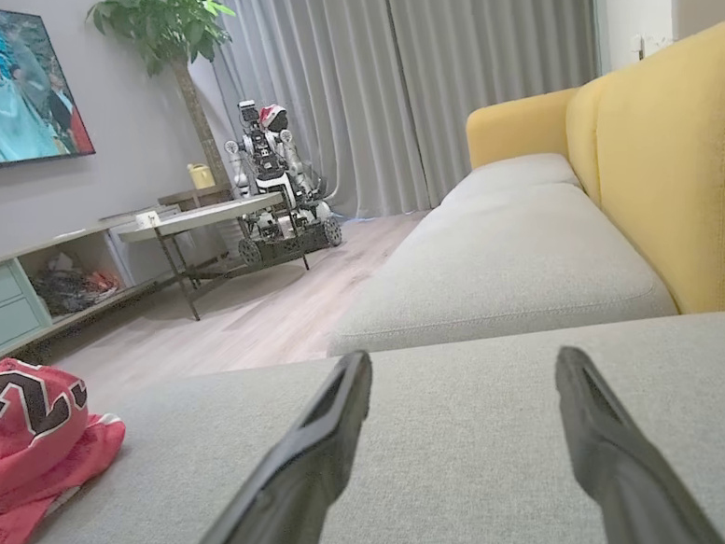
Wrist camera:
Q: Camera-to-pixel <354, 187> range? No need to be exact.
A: Somewhere near 4.2 metres.
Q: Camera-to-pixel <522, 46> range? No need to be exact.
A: Somewhere near 3.4 metres.
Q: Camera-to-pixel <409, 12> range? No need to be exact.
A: Somewhere near 3.6 metres.
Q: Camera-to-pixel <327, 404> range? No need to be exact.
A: Somewhere near 0.1 metres.
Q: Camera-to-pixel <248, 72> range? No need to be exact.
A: Somewhere near 4.3 metres.
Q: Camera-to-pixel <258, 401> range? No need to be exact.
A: Somewhere near 0.5 metres.
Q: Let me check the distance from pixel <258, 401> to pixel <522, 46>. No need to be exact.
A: I'd say 3.7 metres.
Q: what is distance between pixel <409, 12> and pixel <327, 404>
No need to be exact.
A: Looks like 4.1 metres.
